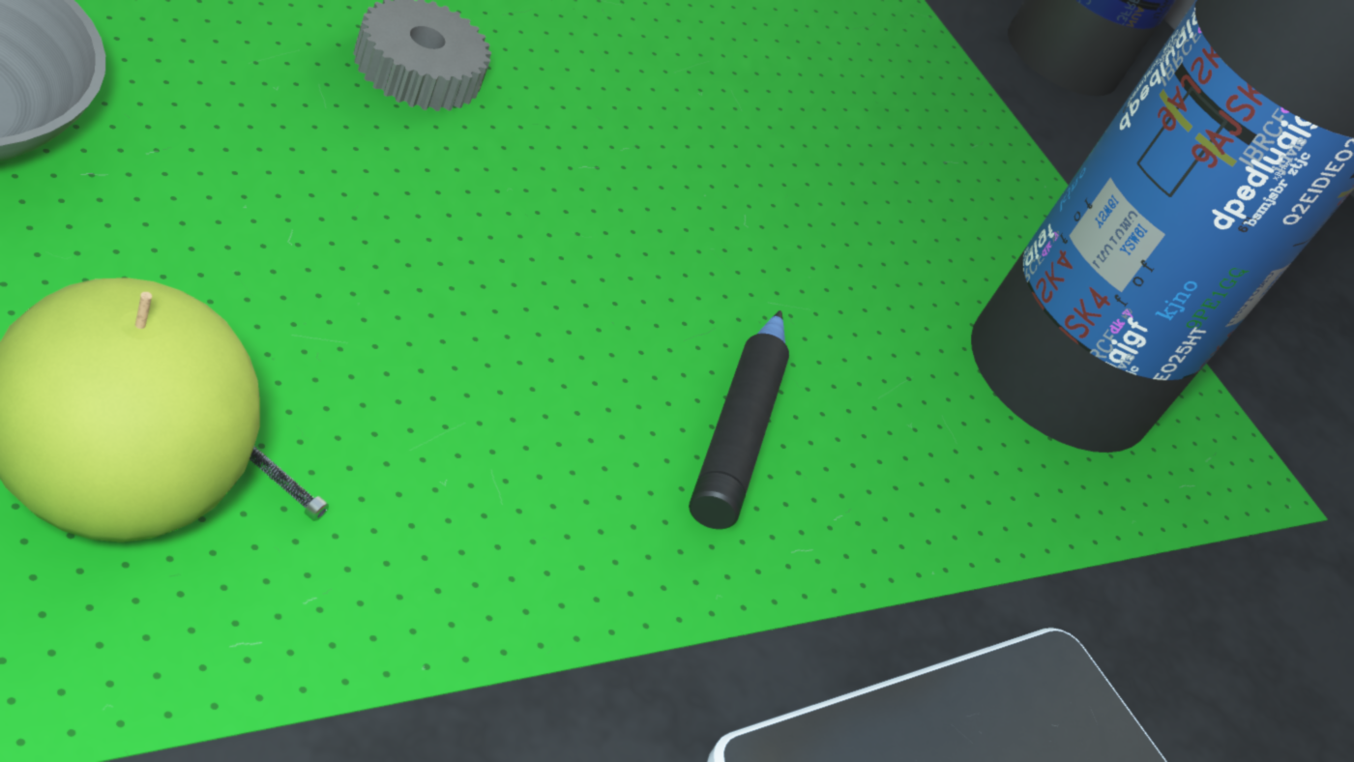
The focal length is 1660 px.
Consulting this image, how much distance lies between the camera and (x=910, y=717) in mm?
474

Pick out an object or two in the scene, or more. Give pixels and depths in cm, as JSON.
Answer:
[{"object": "bolt", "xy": [290, 485], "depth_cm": 45.4}, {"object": "gear", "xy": [422, 53], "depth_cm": 59.3}]

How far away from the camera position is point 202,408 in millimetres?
398

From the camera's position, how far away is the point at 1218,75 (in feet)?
1.67

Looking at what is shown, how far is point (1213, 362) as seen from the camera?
67.0 cm

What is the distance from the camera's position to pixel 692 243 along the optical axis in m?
0.60

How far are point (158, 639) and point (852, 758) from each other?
18.7cm

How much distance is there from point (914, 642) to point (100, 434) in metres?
0.25

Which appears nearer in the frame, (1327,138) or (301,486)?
(301,486)

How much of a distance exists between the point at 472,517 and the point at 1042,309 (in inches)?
8.75

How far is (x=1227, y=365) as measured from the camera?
67.3 cm

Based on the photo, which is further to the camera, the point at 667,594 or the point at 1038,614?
the point at 1038,614

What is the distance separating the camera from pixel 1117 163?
546 millimetres

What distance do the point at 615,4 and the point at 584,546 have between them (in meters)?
0.29

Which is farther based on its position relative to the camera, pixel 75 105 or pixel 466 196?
pixel 466 196

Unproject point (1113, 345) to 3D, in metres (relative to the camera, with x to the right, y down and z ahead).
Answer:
(0.149, -0.012, 0.566)

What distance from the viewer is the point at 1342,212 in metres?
0.80

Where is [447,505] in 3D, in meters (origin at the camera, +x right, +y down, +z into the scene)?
(-0.066, 0.036, 0.475)
